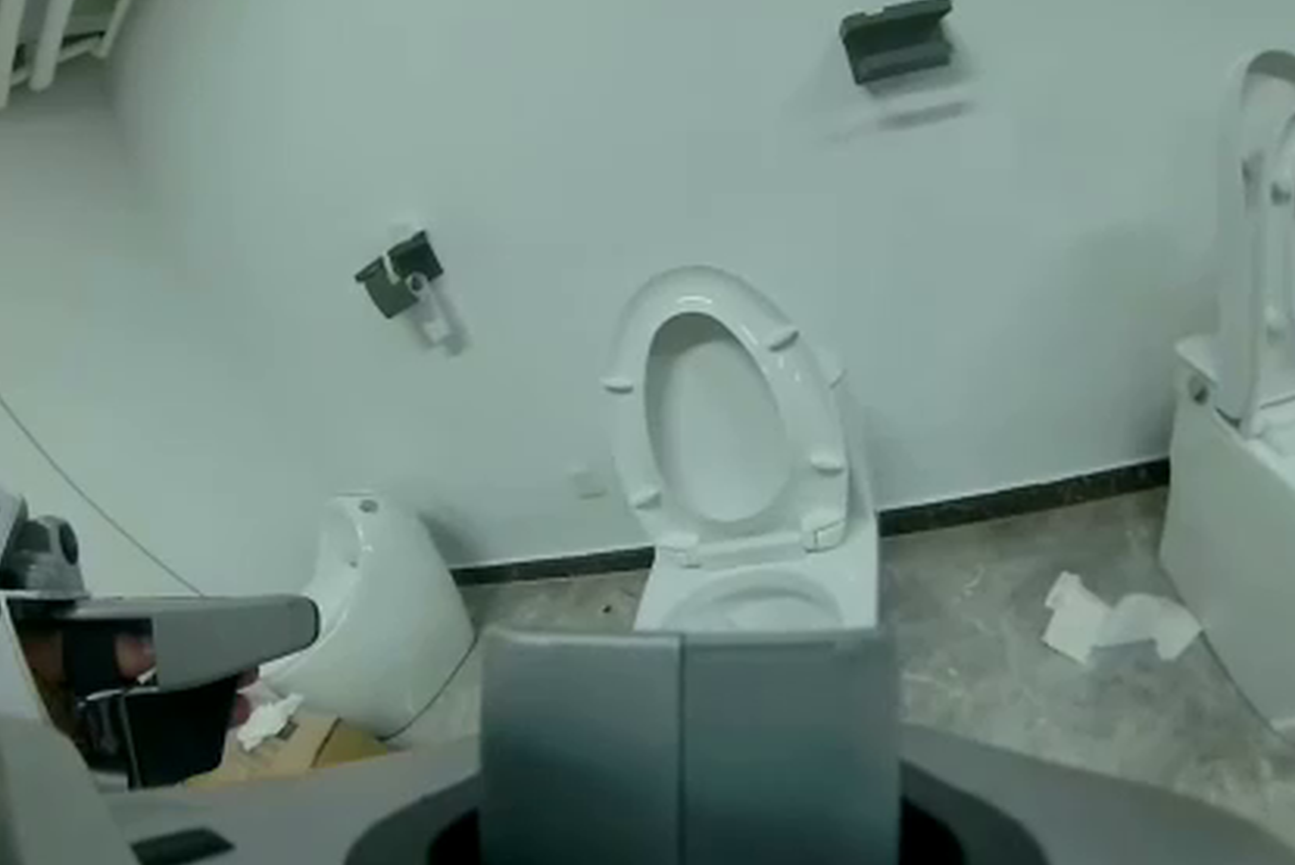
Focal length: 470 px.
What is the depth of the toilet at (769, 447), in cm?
71.8
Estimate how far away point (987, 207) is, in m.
0.718
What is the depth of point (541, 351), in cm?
105.4
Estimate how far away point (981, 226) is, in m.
0.740
